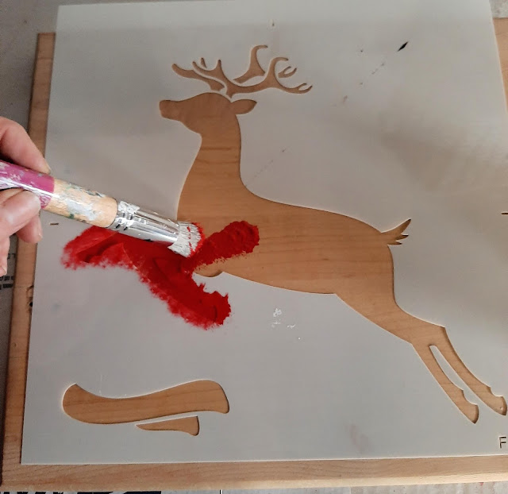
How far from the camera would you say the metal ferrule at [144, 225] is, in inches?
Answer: around 17.4 in
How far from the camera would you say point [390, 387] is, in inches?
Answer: around 17.5 in
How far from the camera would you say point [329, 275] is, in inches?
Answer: around 18.2 in
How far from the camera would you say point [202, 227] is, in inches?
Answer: around 18.7 in
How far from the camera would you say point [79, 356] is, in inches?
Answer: around 17.8 in
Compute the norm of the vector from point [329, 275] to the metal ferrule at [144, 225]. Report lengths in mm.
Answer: around 123 mm
